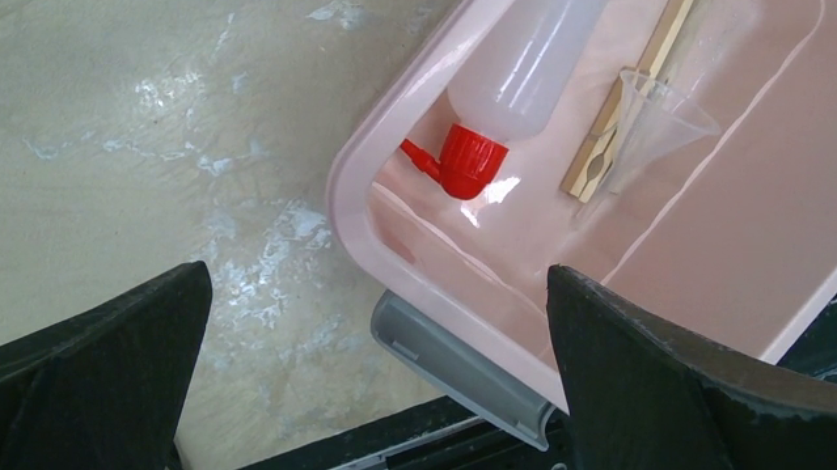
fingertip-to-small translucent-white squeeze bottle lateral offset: 6.0 cm to the right
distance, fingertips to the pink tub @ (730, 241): 23.6 cm
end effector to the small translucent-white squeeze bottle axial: 15.2 cm
